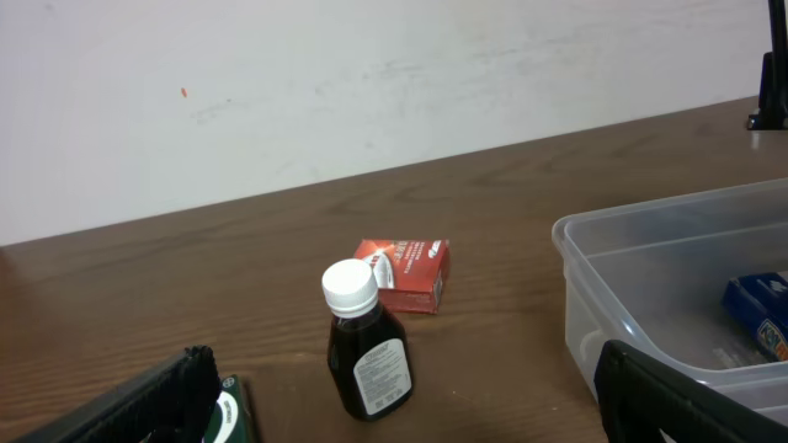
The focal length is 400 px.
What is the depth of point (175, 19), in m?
0.48
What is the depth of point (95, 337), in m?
0.38
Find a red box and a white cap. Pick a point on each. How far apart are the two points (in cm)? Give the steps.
Red box: at (409, 262), depth ≈ 35.0 cm
White cap: at (349, 278), depth ≈ 22.2 cm
Gap in the image plane ≈ 3.7 cm
Depth gap = 35.0 − 22.2 = 12.8 cm
Total distance = √(gap in the image plane² + depth gap²) = √(3.7² + 12.8²) = 13.3 cm
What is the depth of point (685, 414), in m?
0.07
